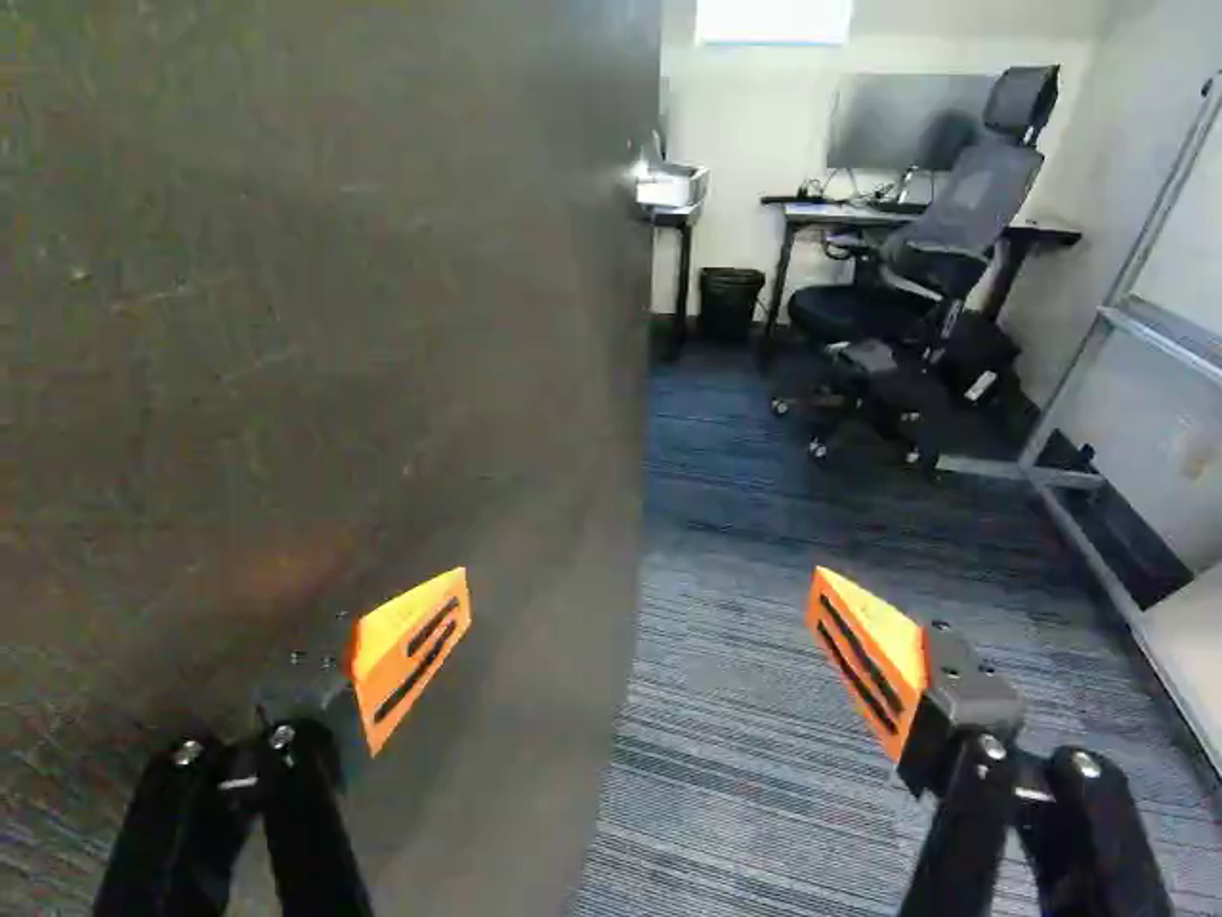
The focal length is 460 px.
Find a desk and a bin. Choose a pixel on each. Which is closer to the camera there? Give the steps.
Desk: pixel (821, 216), depth ≈ 209.9 cm
Bin: pixel (732, 302), depth ≈ 265.1 cm
Comparison: 209.9 < 265.1
Closer to the camera: desk
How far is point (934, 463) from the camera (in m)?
1.744
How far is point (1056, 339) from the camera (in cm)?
197.0
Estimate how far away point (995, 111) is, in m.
1.423
